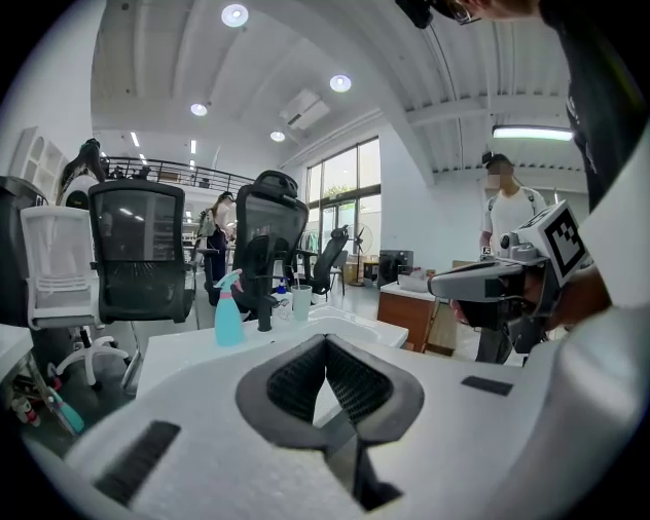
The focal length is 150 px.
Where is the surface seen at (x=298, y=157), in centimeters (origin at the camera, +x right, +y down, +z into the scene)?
(-97.9, -387.5, 517.8)

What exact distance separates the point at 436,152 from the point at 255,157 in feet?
18.893

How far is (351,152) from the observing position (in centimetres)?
448.3

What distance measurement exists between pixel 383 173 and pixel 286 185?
381.2cm

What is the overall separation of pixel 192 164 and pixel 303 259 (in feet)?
19.502

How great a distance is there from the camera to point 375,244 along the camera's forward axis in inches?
161.80

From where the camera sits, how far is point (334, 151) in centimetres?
475.4

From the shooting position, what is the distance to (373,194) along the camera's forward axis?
4095 millimetres

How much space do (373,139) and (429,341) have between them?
5.253m

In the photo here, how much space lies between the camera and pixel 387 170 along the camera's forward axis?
354.8cm

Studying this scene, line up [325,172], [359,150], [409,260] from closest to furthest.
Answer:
[409,260], [359,150], [325,172]

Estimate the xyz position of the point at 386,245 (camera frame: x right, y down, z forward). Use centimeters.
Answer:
(152.7, -37.2, 371.5)

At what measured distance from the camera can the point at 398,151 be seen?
328.0 cm

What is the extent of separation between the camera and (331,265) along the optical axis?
1.636 meters

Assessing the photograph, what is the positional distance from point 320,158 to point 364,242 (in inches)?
150.48

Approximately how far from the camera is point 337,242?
5.714 feet

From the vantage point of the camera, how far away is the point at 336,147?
14.723 feet

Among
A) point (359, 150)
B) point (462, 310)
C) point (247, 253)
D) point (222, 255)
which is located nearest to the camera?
point (462, 310)

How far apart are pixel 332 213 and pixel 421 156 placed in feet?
11.080

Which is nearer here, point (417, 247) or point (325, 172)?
point (417, 247)

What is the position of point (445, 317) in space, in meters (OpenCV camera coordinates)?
(1.931, 0.914, 2.038)

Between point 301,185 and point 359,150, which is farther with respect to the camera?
point 301,185

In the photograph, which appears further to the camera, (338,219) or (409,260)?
(338,219)
